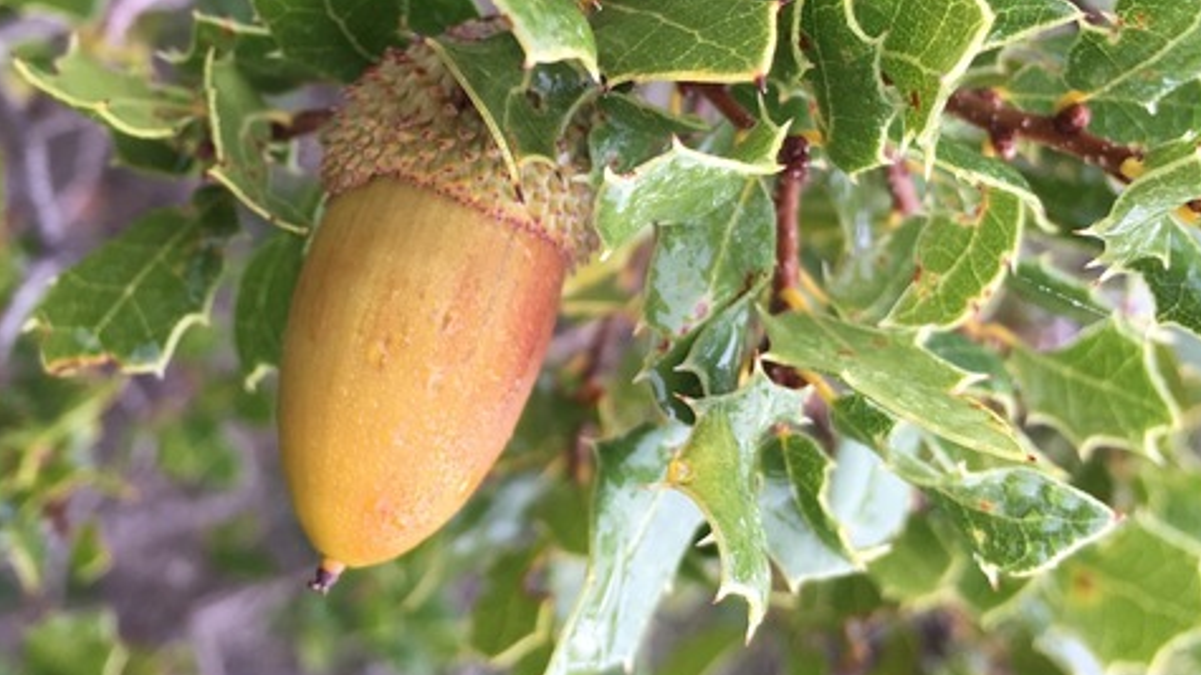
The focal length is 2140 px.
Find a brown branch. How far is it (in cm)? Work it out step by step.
Position in the image: (1042, 130)
Opposite edges: (949, 99), (1141, 160)
Span in pixels = sqrt((1141 - 949)^2 + (160 - 99)^2) = 201 px
Physical span ≈ 1.1 cm
Distance from the camera = focal length * physical span / span in pixels = 2140 * 1.1 / 201 = 11.7 cm
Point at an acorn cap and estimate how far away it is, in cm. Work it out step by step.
Position in the image: (451, 152)
Opposite edges: (345, 99), (592, 223)
Span in pixels = sqrt((592 - 345)^2 + (223 - 99)^2) = 276 px
Physical span ≈ 1.5 cm
Distance from the camera = focal length * physical span / span in pixels = 2140 * 1.5 / 276 = 11.6 cm
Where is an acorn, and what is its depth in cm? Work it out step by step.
Position in the image: (415, 312)
Opposite edges: (324, 585), (436, 49)
Span in pixels = sqrt((436 - 324)^2 + (585 - 49)^2) = 548 px
Physical span ≈ 3.0 cm
Distance from the camera = focal length * physical span / span in pixels = 2140 * 3.0 / 548 = 11.7 cm
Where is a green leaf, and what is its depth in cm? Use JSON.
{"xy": [625, 557], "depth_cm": 12.1}
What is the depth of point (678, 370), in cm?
11.5
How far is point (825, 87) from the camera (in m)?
0.111
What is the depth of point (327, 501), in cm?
11.6
